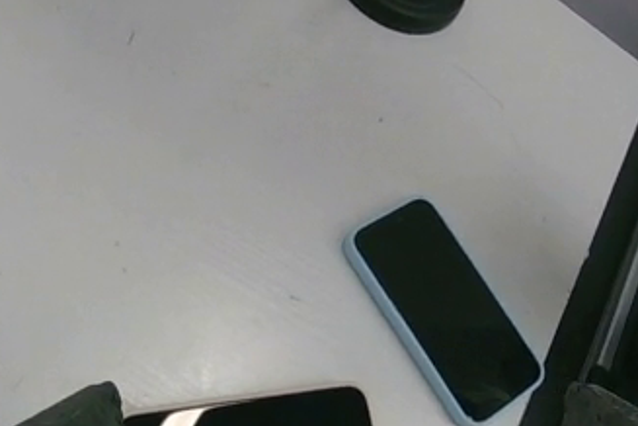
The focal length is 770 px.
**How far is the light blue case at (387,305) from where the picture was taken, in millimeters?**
The distance from the camera to the light blue case at (387,305) is 482 millimeters.

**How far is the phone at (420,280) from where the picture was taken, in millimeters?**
The distance from the camera to the phone at (420,280) is 494 millimeters.

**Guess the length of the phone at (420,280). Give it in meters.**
A ruler laid along the phone at (420,280) would read about 0.144 meters.

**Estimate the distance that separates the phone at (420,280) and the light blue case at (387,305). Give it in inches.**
The straight-line distance between the phone at (420,280) and the light blue case at (387,305) is 1.2 inches.

